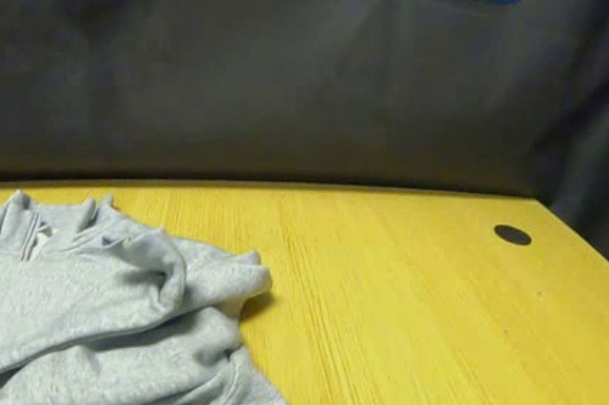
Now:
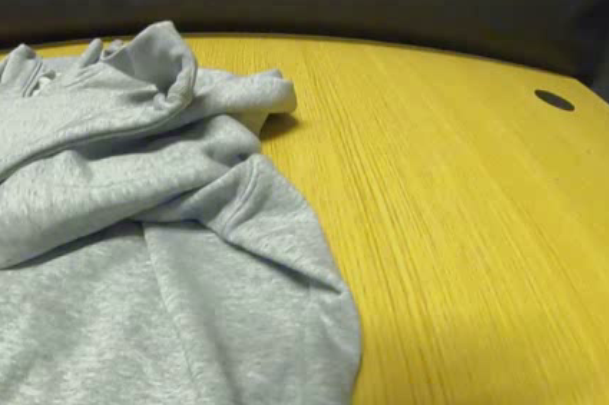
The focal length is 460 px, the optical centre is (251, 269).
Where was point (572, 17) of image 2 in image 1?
[531, 144]
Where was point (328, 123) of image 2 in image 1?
[299, 294]
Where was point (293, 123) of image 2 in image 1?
[268, 302]
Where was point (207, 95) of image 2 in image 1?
[194, 285]
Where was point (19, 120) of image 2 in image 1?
[25, 290]
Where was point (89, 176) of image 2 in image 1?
[98, 370]
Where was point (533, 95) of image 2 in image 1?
[492, 232]
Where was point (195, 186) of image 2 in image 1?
[188, 388]
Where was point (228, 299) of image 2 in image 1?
out of view
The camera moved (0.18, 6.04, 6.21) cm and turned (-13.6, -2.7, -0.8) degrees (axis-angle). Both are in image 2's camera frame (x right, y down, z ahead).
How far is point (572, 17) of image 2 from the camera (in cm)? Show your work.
Same point in image 1: (531, 144)
Lens distortion: too large to triangulate
Depth by eye ≈ 44.1 cm
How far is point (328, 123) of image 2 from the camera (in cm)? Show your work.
Same point in image 1: (299, 294)
Lens distortion: too large to triangulate
Depth by eye ≈ 35.4 cm
